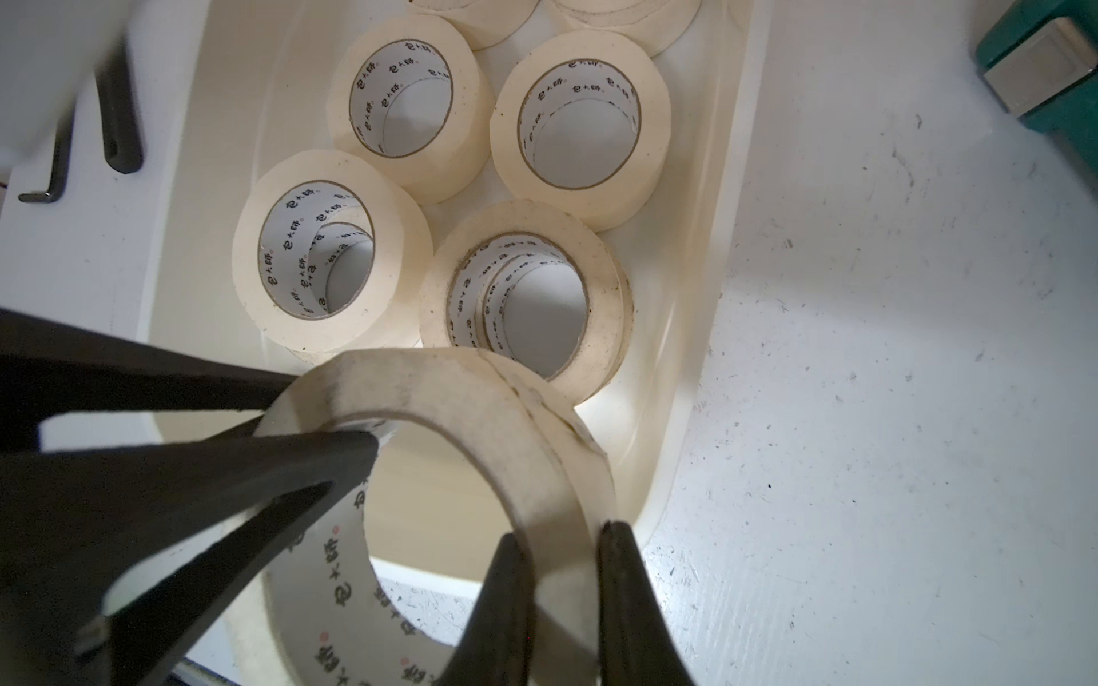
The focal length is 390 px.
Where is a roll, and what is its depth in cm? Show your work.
Position in the image: (589, 65)
Edges: (503, 87), (665, 157)
Size in pixels = √((665 - 503)² + (157 - 87)²) = 176 px
Actual size ≈ 11.5 cm
Depth = focal length · actual size / size in pixels = 390 · 11.5 / 176 = 25.5 cm
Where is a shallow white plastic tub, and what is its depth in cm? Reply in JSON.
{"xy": [272, 44], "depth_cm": 27.8}
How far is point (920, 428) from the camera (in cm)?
24.0
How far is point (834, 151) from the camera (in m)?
0.256
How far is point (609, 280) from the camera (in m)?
0.201
